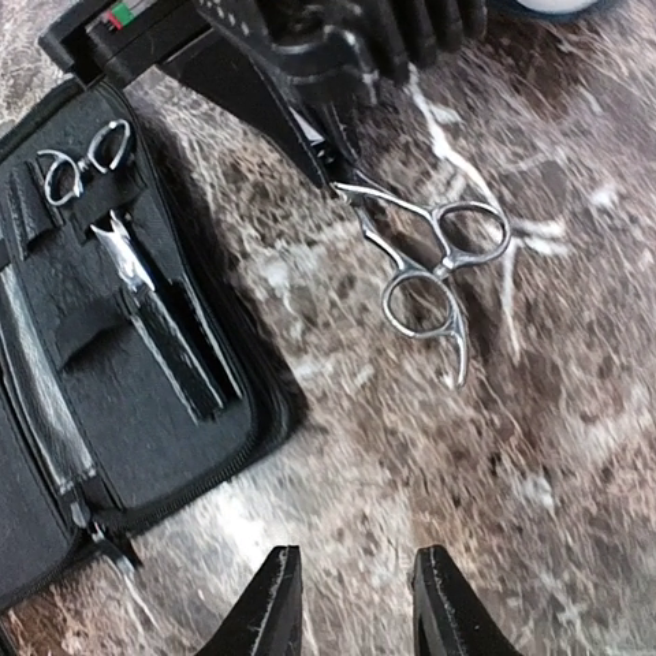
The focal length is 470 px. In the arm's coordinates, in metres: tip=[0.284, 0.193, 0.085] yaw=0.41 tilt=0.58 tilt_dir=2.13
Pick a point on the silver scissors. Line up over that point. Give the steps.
Silver scissors: at (115, 135)
Spot straight below the gripper: (378, 493)
Error right in the image ≈ -0.122 m
Error up in the image ≈ 0.156 m
Image right, in the arm's axes = (cos(yaw), sin(yaw)) = (cos(0.41), sin(0.41)) = (0.917, 0.399)
Image up, in the arm's axes = (-sin(yaw), cos(yaw)) = (-0.399, 0.917)
Move = error right · image right + error up · image up = -0.122 · (0.917, 0.399) + 0.156 · (-0.399, 0.917) = (-0.174, 0.094) m
Target = tip + move = (0.284, 0.193) + (-0.174, 0.094) = (0.110, 0.287) m
Distance to move = √((-0.174)² + 0.094²) = 0.198 m
Lined up already (within 0.02 m)? 0.198 ≥ 0.02, so no
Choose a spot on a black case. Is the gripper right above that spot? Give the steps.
Black case: at (21, 406)
Spot straight below the gripper: (378, 493)
Error right in the image ≈ -0.166 m
Error up in the image ≈ 0.027 m
Image right, in the arm's axes = (cos(yaw), sin(yaw)) = (cos(0.41), sin(0.41)) = (0.917, 0.399)
Image up, in the arm's axes = (-sin(yaw), cos(yaw)) = (-0.399, 0.917)
Move = error right · image right + error up · image up = -0.166 · (0.917, 0.399) + 0.027 · (-0.399, 0.917) = (-0.163, -0.041) m
Target = tip + move = (0.284, 0.193) + (-0.163, -0.041) = (0.121, 0.152) m
Distance to move = √((-0.163)² + (-0.041)²) = 0.168 m
Lined up (within 0.02 m)? 0.168 ≥ 0.02, so no
